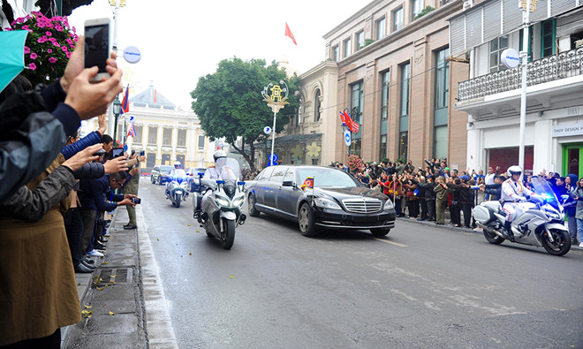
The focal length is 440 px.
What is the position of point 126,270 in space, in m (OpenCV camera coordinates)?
(-2.33, 1.36, 6.26)

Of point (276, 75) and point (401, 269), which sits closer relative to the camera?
point (401, 269)

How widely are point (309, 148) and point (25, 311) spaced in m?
35.4

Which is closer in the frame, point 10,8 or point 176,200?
point 10,8

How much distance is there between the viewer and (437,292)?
5480 millimetres

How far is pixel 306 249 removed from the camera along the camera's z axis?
27.8ft

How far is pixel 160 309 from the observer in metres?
4.67

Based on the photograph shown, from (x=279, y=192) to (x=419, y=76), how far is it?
1703 cm

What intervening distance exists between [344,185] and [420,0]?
21739 millimetres

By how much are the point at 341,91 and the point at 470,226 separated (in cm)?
2411

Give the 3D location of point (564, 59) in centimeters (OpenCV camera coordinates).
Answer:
(945, -397, 1531)

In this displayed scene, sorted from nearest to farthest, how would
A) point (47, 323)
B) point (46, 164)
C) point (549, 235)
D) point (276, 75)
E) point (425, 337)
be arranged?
point (46, 164) → point (47, 323) → point (425, 337) → point (549, 235) → point (276, 75)

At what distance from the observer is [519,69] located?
17.2m

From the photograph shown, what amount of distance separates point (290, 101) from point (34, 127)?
136 feet

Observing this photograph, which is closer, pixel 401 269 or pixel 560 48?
pixel 401 269

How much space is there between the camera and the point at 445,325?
4230 millimetres

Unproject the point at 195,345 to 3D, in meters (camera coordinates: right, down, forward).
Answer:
(-0.80, 1.44, 3.71)

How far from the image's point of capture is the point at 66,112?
144 centimetres

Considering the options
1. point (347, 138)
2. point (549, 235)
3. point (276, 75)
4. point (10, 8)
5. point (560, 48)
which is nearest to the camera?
point (10, 8)

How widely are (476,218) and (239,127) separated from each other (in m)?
32.8

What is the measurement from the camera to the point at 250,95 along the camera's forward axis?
40.9 metres

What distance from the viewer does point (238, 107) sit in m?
40.8

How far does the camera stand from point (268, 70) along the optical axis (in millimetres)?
42219
